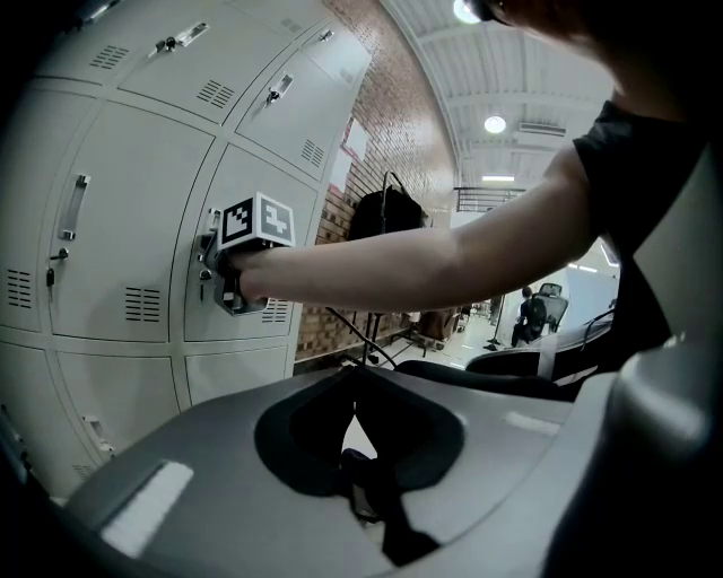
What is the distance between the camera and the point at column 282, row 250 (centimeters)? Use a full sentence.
Along the camera's viewing axis, the point at column 282, row 250 is 17.0 cm out.
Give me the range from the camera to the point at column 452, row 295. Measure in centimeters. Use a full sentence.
The z-distance from the camera to the point at column 452, row 295 is 14.4 cm.
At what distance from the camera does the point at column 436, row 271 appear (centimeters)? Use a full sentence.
The distance from the camera to the point at column 436, row 271 is 13.9 cm.
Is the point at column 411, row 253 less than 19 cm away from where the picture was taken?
yes
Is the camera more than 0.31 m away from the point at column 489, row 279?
no
